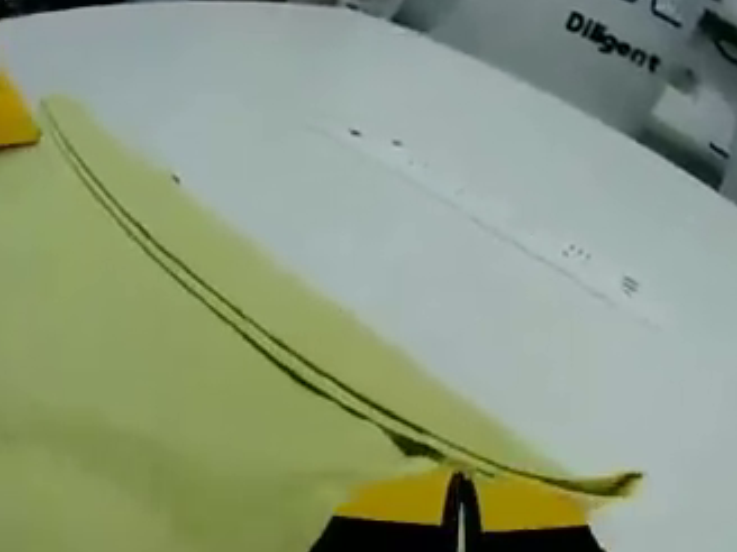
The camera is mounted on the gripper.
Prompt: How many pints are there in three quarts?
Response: Six pints.

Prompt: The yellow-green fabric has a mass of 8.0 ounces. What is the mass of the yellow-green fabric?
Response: The mass of the yellow-green fabric is 8.0 ounces.

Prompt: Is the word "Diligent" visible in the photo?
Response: Yes, it is.

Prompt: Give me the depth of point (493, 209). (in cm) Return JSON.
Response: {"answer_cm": 31.4}

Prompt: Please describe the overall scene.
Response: A piece of pale yellow-green fabric with dark lines along its edge lies on a white surface. Yellow and black parts, apparently belonging to a gripper, meet the edge of the fabric at the bottom of the view. Faint dark marks appear on the white surface, and a grey object bearing black lettering is in the background.

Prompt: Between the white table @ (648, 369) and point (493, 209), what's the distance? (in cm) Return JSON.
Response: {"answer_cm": 15.0}

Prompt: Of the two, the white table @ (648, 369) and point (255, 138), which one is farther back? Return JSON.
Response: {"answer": "point (255, 138)"}

